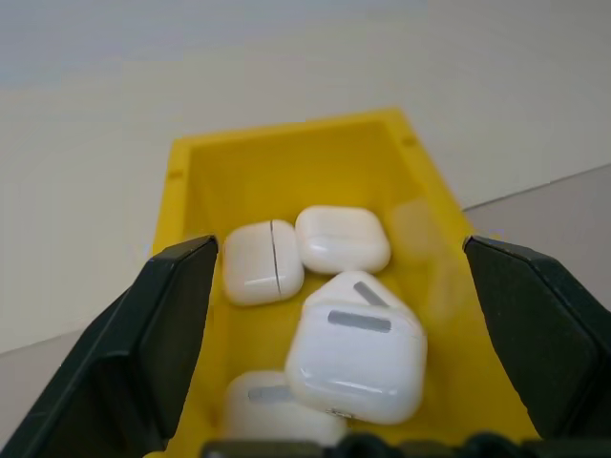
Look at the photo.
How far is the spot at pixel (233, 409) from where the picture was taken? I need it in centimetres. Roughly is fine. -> 14
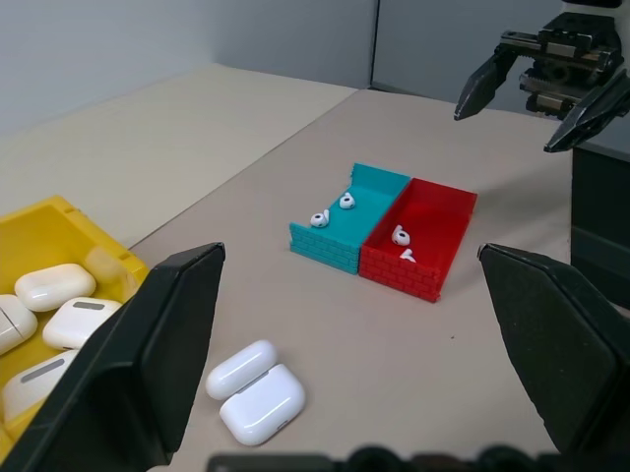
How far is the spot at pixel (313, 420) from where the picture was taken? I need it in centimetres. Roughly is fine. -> 24
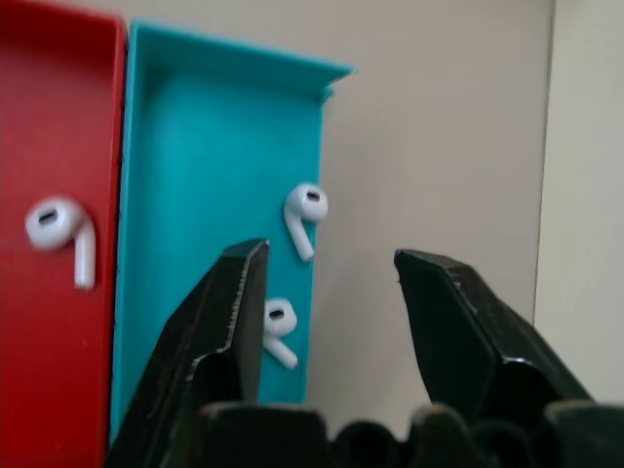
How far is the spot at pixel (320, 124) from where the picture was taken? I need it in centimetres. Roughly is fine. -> 16
